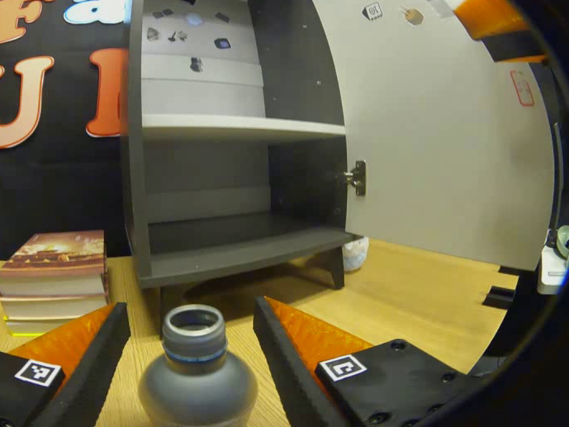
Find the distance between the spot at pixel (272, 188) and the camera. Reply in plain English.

Looking through the camera, the spot at pixel (272, 188) is about 64.4 centimeters away.

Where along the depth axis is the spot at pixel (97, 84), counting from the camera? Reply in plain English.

The spot at pixel (97, 84) has a depth from the camera of 47.2 centimeters.

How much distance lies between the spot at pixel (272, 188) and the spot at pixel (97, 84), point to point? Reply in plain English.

The spot at pixel (272, 188) and the spot at pixel (97, 84) are 55.4 centimeters apart.

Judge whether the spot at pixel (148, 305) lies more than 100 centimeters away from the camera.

no

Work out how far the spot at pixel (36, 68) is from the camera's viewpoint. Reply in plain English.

The spot at pixel (36, 68) is at a depth of 35.6 centimeters.

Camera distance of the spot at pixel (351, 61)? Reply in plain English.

By my estimate, the spot at pixel (351, 61) is 38.1 centimeters from the camera.

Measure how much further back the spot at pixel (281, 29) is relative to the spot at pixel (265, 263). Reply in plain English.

The spot at pixel (281, 29) sits deeper in the scene than the spot at pixel (265, 263), by 13.5 centimeters.

